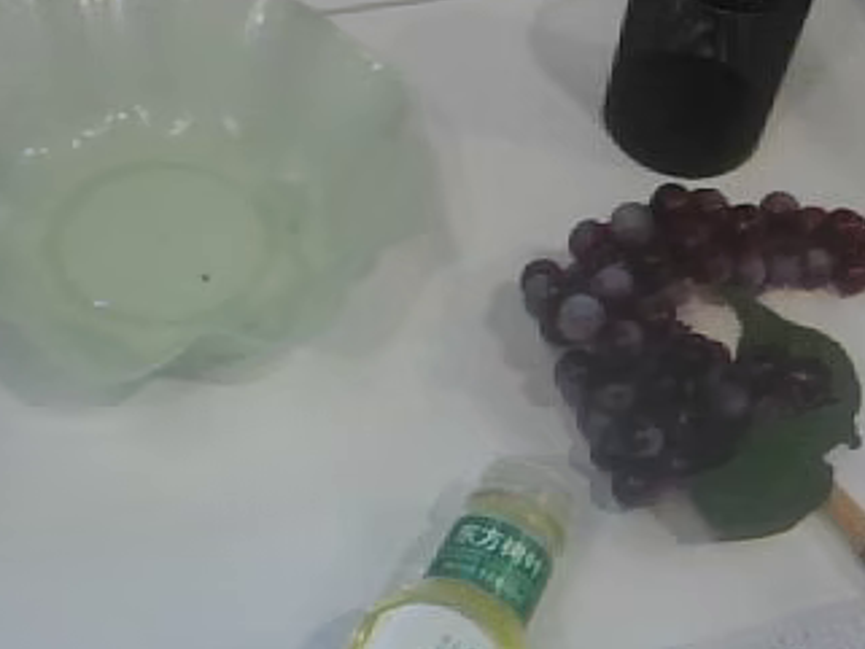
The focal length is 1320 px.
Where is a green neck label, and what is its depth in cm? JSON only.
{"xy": [489, 550], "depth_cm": 45.9}
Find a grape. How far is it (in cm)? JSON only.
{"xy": [578, 321], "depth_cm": 51.2}
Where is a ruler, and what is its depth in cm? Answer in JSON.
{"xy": [842, 642], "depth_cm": 50.7}
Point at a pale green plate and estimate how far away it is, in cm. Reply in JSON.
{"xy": [146, 171], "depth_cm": 59.2}
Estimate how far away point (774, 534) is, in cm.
53.4
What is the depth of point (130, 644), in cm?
48.1
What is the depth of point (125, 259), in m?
0.57
